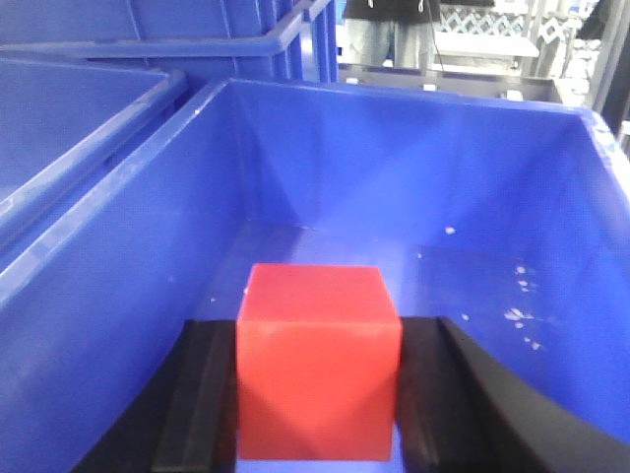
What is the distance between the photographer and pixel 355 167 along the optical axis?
1.627 ft

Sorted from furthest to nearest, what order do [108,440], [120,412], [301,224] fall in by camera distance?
1. [301,224]
2. [120,412]
3. [108,440]

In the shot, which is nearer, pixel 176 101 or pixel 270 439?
pixel 270 439

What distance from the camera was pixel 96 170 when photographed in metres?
0.378

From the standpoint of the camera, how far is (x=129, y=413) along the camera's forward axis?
8.5 centimetres

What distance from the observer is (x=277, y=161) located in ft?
1.682

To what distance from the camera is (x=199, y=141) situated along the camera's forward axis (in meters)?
0.422

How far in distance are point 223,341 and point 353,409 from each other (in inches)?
1.31

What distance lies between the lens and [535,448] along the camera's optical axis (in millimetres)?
66

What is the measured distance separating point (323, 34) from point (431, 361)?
625 mm

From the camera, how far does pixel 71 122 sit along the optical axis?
539 millimetres

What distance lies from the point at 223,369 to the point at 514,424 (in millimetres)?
53

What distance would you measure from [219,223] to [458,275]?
24.6cm

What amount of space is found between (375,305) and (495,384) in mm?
33

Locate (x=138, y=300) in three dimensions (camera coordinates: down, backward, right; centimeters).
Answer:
(5.7, -35.2, -12.7)

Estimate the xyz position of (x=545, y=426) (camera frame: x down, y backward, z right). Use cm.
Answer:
(3.0, -7.2, 3.4)

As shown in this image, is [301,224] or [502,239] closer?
[502,239]

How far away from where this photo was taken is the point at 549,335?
422 millimetres

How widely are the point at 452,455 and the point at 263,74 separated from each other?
467 mm

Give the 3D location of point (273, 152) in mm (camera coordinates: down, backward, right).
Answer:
(-71, -508, -43)

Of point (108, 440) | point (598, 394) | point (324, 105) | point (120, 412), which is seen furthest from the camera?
point (324, 105)

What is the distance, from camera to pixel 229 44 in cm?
47.9

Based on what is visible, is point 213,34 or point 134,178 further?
point 213,34
